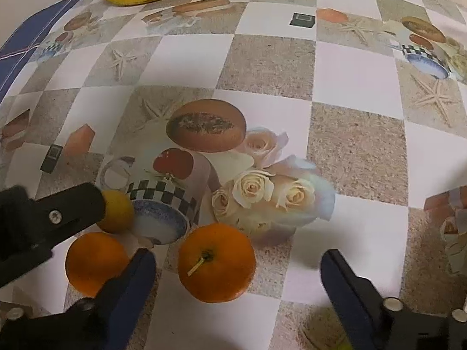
need width of the stemmed orange seen at (217, 263)
1.4 inches
The stemmed orange seen at (217, 263) and the yellow-green fruit seen at (116, 211): which of them is farther from the lens?
the yellow-green fruit
Say how far the yellow-green fruit seen at (116, 211) is from the stemmed orange seen at (217, 263).
2.6 inches
